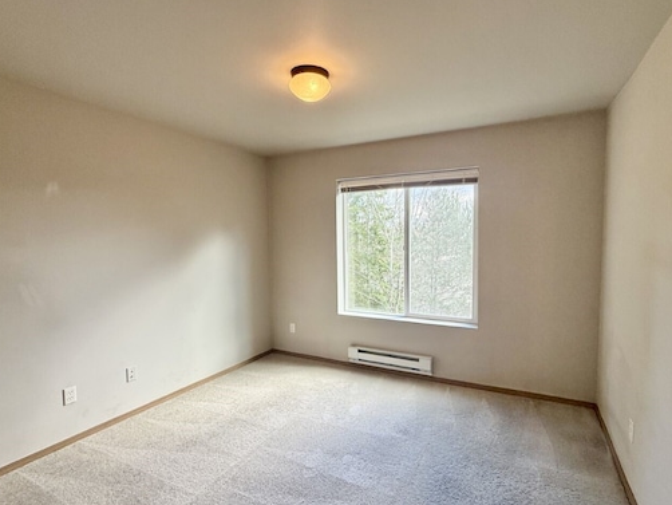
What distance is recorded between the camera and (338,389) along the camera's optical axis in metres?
3.24

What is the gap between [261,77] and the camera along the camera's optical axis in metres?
2.17

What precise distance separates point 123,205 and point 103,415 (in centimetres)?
162

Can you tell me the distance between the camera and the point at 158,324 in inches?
124

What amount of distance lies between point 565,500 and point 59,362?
10.7 ft

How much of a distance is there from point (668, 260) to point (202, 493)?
2.60 m

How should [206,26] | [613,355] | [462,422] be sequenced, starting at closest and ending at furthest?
[206,26]
[613,355]
[462,422]

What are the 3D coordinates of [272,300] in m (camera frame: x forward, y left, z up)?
(4.37, 0.76, -0.61)

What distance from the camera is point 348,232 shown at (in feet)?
12.9

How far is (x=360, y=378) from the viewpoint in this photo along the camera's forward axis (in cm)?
348

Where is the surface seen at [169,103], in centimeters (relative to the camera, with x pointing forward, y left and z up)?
(267, 120, 108)

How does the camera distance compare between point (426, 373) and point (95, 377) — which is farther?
point (426, 373)

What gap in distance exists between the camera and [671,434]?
123 cm

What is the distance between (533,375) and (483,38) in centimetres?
264

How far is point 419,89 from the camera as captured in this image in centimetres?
225

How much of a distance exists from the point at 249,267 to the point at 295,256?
0.53 meters

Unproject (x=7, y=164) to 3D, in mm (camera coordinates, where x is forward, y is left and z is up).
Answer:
(2320, 1991, 535)

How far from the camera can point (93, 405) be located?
8.86 feet

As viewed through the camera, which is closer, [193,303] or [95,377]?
[95,377]

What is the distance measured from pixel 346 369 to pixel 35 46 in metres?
3.37

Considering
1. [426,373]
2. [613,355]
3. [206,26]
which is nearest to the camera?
[206,26]

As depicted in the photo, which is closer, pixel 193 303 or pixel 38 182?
pixel 38 182

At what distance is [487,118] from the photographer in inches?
109
